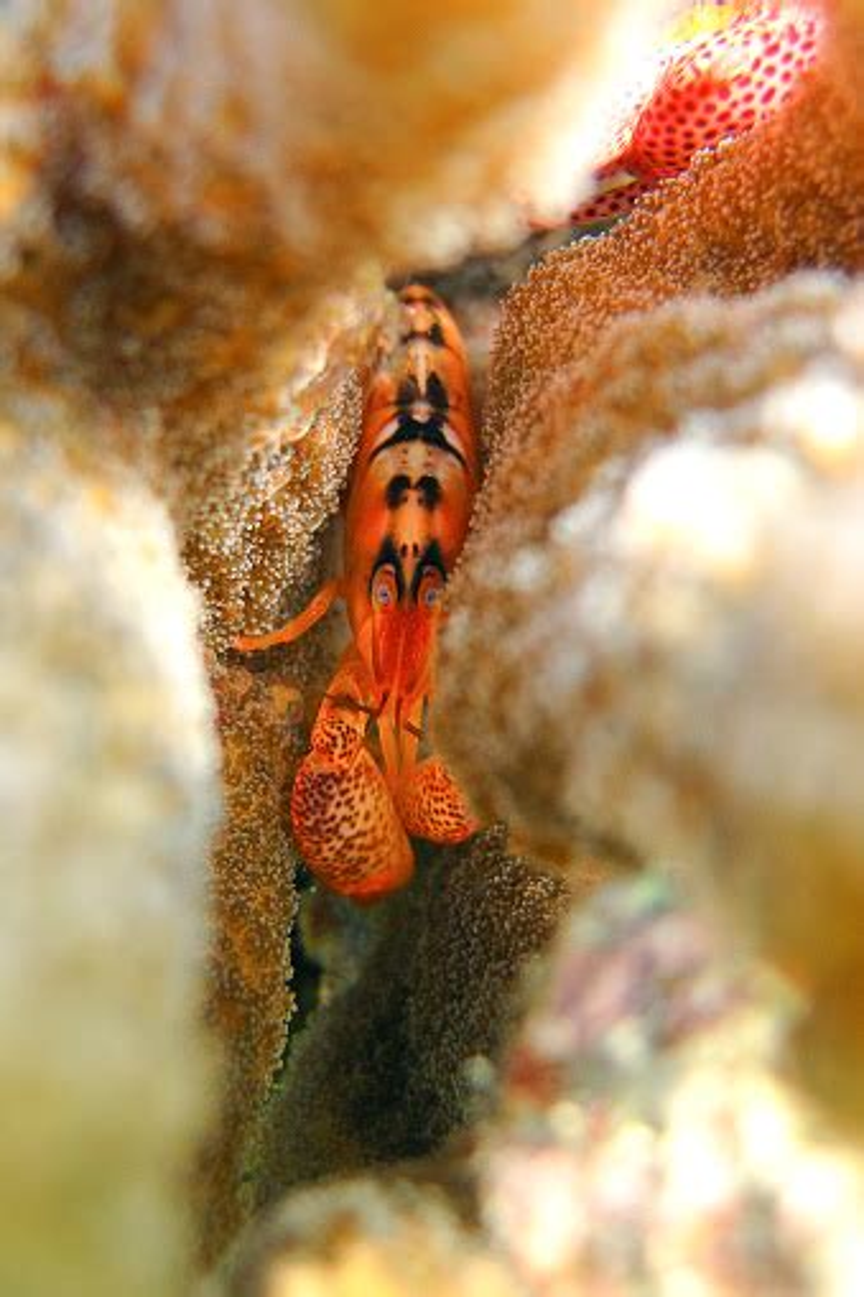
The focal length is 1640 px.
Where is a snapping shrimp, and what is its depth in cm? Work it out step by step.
Pixel: (388, 615)
Endpoints: (358, 900), (429, 294)
Apparent size = √((429 - 358)² + (900 - 294)²) = 610 px
True size ≈ 3.6 cm
Depth = focal length × true size / apparent size = 1640 × 3.6 / 610 = 9.7 cm
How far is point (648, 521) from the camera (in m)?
0.05
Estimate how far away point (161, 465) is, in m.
0.06
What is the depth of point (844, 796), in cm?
4.7
